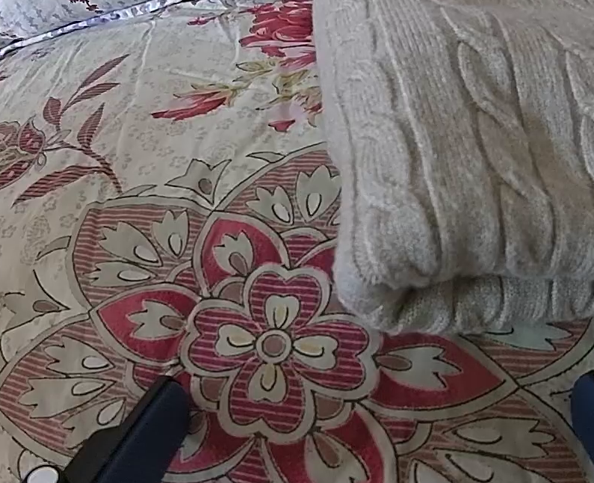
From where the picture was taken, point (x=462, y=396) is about 10.3 centimeters away.
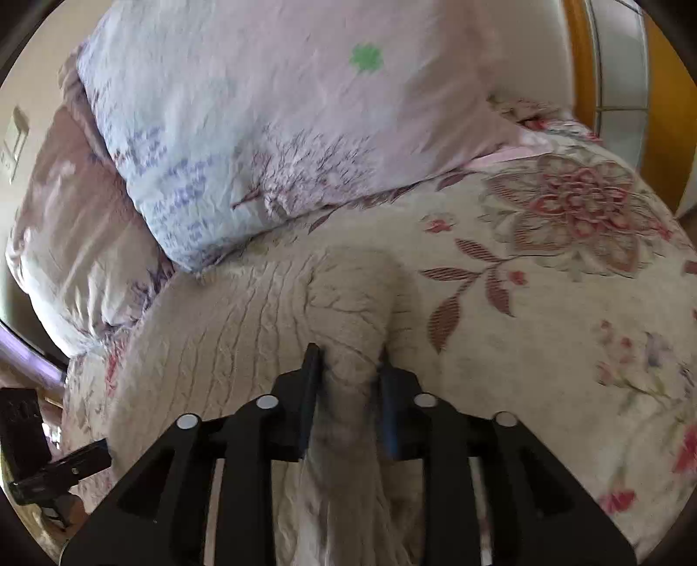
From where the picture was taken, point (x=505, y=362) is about 13.1 centimeters away.
